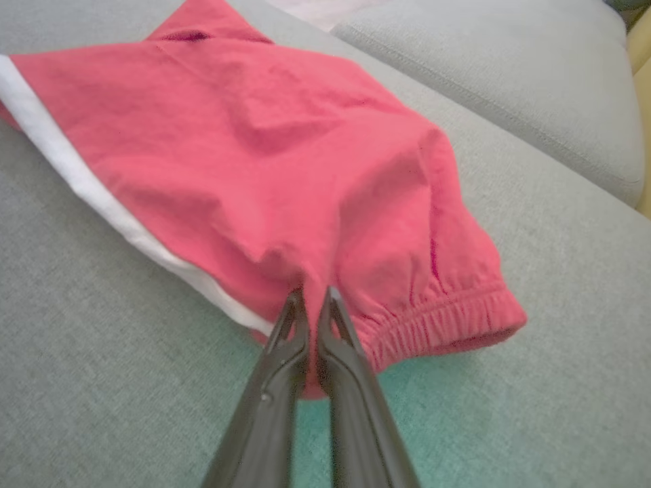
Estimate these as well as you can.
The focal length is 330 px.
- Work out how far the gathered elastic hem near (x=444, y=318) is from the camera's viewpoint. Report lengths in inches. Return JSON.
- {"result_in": 4.7}
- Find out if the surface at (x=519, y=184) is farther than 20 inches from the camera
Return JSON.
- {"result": false}
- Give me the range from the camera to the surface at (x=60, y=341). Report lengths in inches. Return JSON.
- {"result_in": 4.9}
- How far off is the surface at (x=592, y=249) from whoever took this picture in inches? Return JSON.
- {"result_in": 9.4}
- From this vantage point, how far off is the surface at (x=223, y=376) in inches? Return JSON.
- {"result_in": 5.0}
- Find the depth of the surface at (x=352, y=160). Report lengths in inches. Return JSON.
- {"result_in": 5.3}
